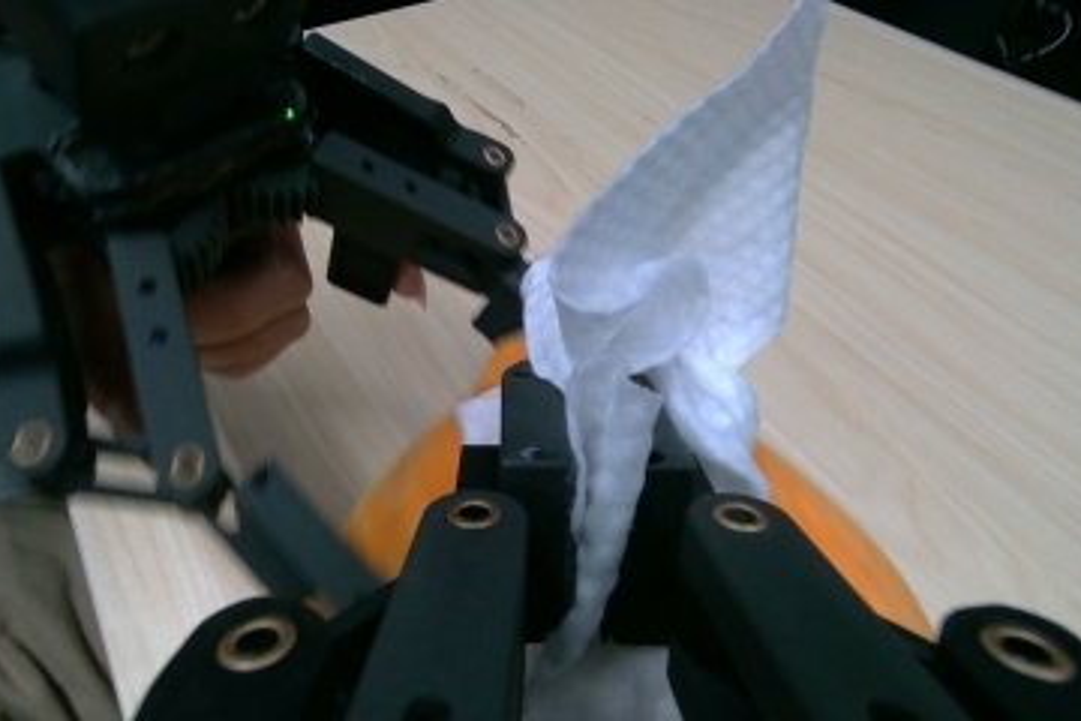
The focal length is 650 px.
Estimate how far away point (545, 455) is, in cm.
7.8
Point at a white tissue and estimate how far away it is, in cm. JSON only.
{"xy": [656, 292], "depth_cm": 9.4}
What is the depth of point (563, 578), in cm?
7.7
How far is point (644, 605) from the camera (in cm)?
8.1
